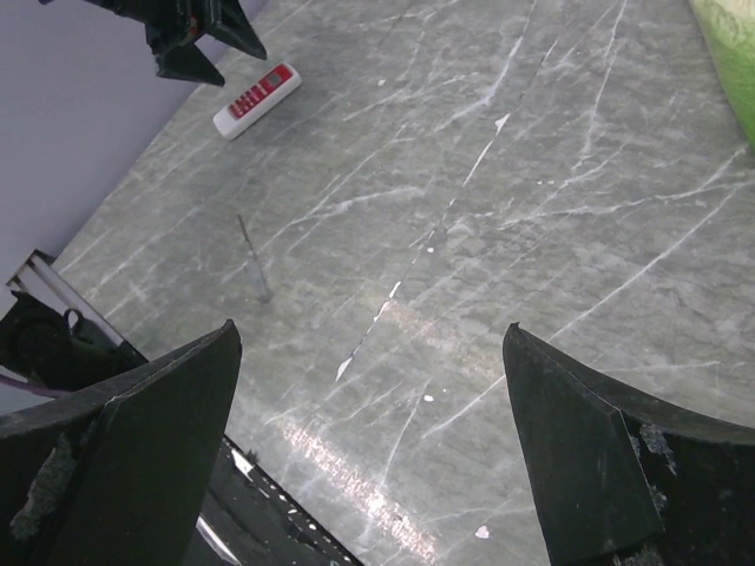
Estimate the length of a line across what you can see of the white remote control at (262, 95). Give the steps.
Real size: about 13.1 cm
Edge pixels: (219, 130), (294, 71)
Size in the image = sqrt((294 - 219)^2 + (130 - 71)^2) = 95 px
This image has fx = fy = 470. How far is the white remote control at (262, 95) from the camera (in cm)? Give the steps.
Depth = focal length * real size / size in the image = 470 * 13.1 / 95 = 64.8 cm
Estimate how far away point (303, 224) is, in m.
0.525
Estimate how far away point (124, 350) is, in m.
0.542
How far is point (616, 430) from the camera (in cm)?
7.5
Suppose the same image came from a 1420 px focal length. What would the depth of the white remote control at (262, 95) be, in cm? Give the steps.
Depth = focal length * real size / size in the image = 1420 * 13.1 / 95 = 195.8 cm
